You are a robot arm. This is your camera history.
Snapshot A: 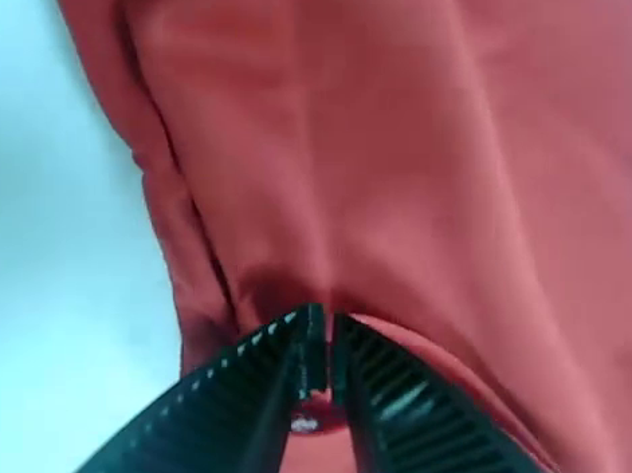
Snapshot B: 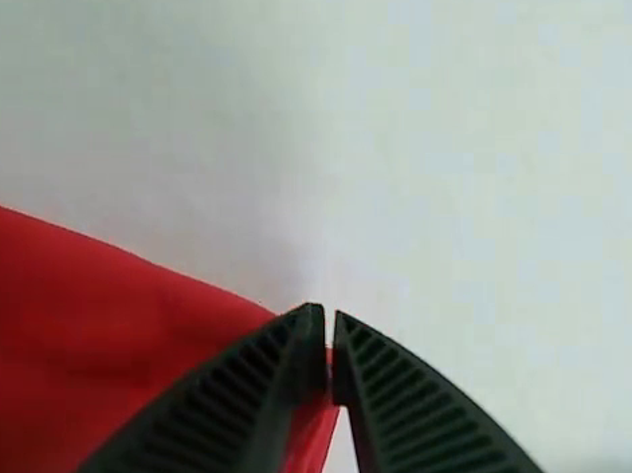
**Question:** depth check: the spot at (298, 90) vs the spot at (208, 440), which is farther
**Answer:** the spot at (298, 90)

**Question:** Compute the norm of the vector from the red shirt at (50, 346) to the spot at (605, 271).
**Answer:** 14.8 cm

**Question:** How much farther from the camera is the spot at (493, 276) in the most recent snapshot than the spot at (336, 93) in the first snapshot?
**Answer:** 2.5 cm

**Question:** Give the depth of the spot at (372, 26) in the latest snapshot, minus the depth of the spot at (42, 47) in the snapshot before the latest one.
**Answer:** 2.2 cm

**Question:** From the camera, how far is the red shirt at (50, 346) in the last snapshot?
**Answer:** 15.4 cm

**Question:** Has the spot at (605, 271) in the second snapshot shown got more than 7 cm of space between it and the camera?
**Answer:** yes

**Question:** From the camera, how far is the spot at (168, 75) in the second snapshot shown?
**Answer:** 15.8 cm

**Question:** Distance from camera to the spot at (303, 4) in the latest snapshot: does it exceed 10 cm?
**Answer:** yes

